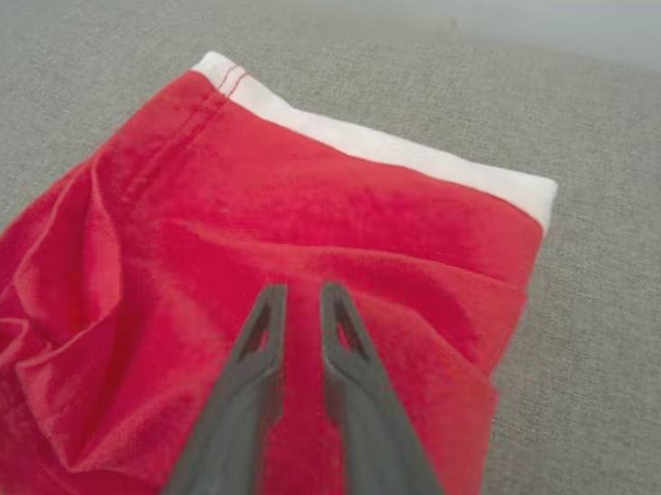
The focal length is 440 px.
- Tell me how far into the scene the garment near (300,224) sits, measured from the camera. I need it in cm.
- 14.6 cm.
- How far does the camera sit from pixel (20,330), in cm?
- 11.2 cm.
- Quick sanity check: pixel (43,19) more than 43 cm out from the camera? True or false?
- False.
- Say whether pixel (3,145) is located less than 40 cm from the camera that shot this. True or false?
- True.
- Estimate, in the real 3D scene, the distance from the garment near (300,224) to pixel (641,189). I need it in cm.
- 14.9 cm.
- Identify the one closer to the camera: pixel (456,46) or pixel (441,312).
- Pixel (441,312).
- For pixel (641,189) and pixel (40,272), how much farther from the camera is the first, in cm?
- 6.8 cm.
